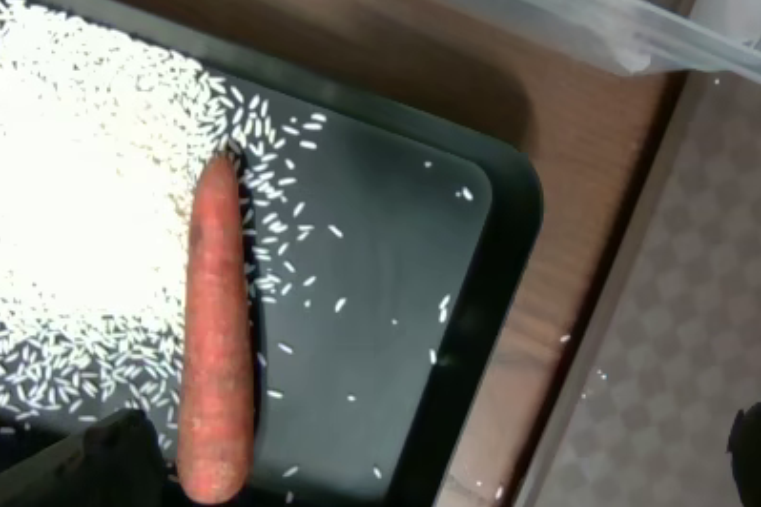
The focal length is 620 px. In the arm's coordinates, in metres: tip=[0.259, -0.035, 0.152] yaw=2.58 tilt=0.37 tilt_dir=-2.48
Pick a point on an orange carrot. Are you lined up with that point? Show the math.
Orange carrot: at (218, 374)
Spot straight below the gripper: (386, 262)
Error right in the picture ≈ -0.062 m
Error up in the picture ≈ -0.038 m
Picture right, in the arm's axes = (cos(yaw), sin(yaw)) = (cos(2.58), sin(2.58)) = (-0.846, 0.533)
Picture up, in the arm's axes = (-sin(yaw), cos(yaw)) = (-0.533, -0.846)
Move = error right × picture right + error up × picture up = -0.062 × (-0.846, 0.533) + (-0.038) × (-0.533, -0.846) = (0.073, -0.001) m
New position = tip + move = (0.259, -0.035) + (0.073, -0.001) = (0.332, -0.036) m
Length of the move = √(0.073² + (-0.001)²) = 0.073 m
Lined up (within 0.02 m)? 0.073 ≥ 0.02, so no
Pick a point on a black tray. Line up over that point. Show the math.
Black tray: at (439, 243)
Spot straight below the gripper: (386, 262)
Error right in the picture ≈ 0.022 m
Error up in the picture ≈ 0.008 m
Picture right, in the arm's axes = (cos(yaw), sin(yaw)) = (cos(2.58), sin(2.58)) = (-0.846, 0.533)
Picture up, in the arm's axes = (-sin(yaw), cos(yaw)) = (-0.533, -0.846)
Move = error right × picture right + error up × picture up = 0.022 × (-0.846, 0.533) + 0.008 × (-0.533, -0.846) = (-0.023, 0.005) m
New position = tip + move = (0.259, -0.035) + (-0.023, 0.005) = (0.236, -0.030) m
Length of the move = √((-0.023)² + 0.005²) = 0.024 m
Lined up before moving (within 0.02 m)? 0.024 ≥ 0.02, so no
